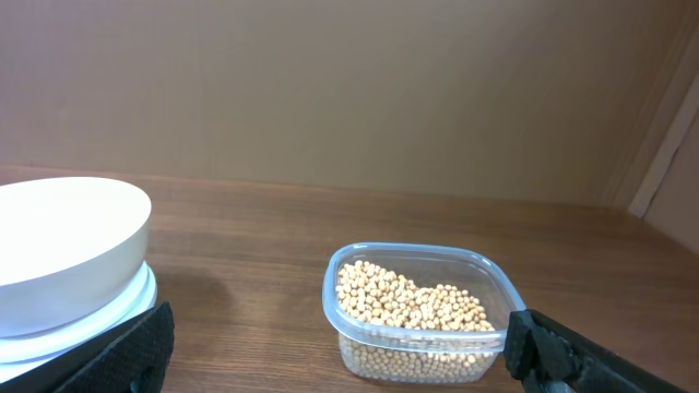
The distance from the fingertips to the white bowl @ (73, 218) is 37 centimetres.
